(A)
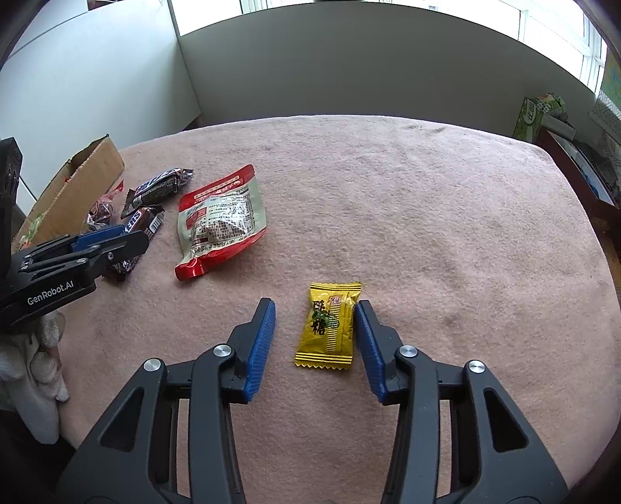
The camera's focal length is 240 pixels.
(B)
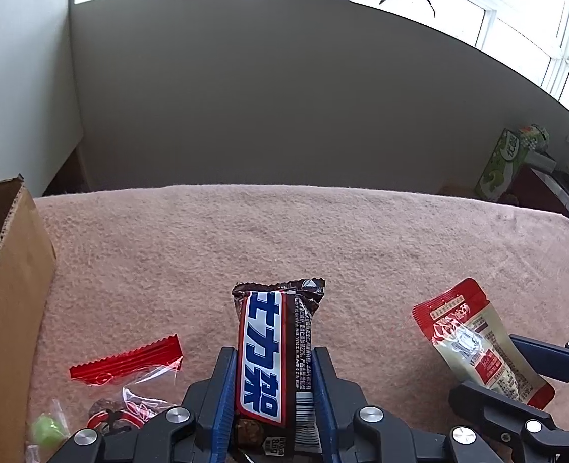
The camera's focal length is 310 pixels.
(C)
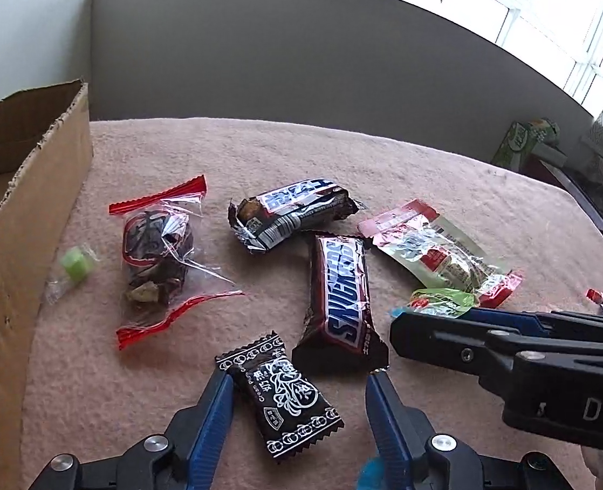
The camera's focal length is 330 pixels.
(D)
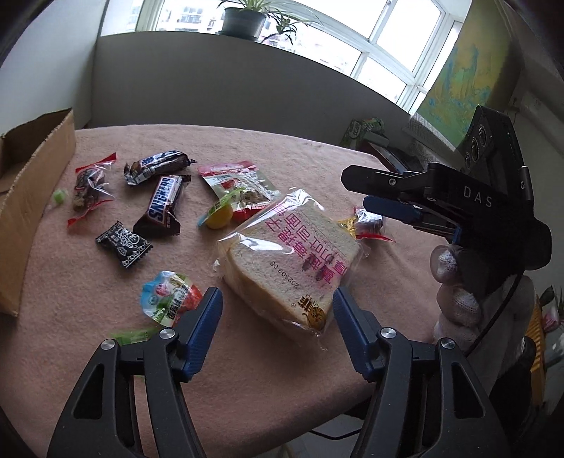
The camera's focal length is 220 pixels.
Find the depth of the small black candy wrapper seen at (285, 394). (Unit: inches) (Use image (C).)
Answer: It's roughly 4in from the lens.
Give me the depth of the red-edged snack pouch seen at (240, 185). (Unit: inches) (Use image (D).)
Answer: It's about 9in away.
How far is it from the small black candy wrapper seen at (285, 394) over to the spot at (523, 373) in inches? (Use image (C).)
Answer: Around 3in, point to point.
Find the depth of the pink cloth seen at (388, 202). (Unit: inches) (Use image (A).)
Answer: About 7in from the camera.
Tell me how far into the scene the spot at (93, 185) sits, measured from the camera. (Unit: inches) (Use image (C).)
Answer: Close to 7in.
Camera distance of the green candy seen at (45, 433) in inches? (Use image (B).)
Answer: Roughly 3in from the viewpoint.
